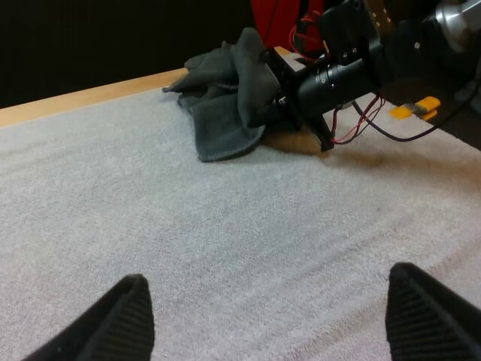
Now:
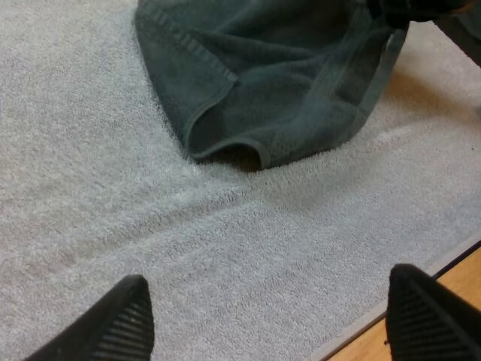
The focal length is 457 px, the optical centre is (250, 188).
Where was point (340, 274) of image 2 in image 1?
out of view
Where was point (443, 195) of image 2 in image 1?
out of view
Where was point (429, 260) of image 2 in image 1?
out of view
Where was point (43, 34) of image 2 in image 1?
[109, 233]
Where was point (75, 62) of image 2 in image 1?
[138, 252]
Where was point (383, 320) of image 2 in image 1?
out of view
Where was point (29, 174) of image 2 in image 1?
out of view
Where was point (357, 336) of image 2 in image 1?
out of view
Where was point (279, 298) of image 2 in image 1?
out of view
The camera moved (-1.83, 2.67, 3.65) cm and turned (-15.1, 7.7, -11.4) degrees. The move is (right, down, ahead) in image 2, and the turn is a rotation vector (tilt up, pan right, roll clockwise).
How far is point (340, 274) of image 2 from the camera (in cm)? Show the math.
In image 1: out of view, so can't triangulate
Depth ≈ 37.0 cm
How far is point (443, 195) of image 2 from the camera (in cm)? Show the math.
In image 1: out of view, so can't triangulate
Depth ≈ 46.2 cm
